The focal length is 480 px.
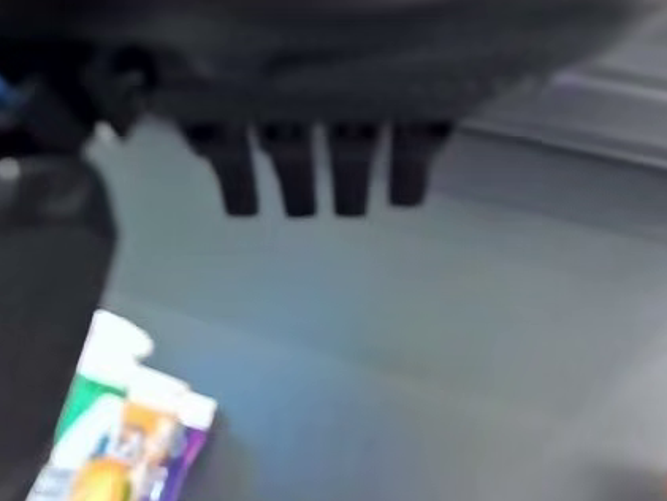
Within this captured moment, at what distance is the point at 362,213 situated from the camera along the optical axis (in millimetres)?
121

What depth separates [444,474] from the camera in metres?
0.366

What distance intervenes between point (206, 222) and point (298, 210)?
0.359m

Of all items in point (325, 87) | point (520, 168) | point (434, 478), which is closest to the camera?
point (325, 87)

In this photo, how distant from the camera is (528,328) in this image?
1.334 feet

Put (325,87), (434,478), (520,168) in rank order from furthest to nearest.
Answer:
(520,168), (434,478), (325,87)

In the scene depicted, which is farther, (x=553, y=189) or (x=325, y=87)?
(x=553, y=189)

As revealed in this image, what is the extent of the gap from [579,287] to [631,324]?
0.049 meters

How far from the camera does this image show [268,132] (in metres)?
0.090

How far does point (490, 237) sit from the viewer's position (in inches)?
17.35

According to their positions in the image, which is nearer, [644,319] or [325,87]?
[325,87]

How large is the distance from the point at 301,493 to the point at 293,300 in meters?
0.150

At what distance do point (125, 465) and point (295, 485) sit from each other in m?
0.143

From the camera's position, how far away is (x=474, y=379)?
392mm

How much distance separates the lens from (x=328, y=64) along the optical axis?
6.0 centimetres

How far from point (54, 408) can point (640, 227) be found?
489mm

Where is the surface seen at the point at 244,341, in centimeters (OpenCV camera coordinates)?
(-7.6, 7.8, 41.4)

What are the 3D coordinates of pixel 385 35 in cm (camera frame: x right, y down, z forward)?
(0.6, -2.5, 5.4)

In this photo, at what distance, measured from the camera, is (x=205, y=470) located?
0.375 metres

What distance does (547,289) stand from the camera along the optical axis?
0.420 m

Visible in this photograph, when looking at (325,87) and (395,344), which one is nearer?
(325,87)

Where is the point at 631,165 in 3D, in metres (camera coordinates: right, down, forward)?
(0.291, -0.083, 0.462)

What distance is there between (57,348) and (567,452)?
394mm
